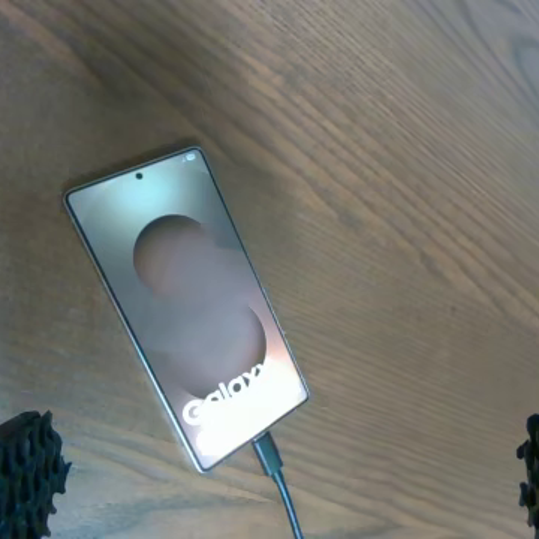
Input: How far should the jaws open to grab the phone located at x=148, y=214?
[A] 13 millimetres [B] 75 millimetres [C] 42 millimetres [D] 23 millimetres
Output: B
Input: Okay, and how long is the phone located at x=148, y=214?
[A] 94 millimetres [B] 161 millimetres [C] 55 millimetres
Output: B
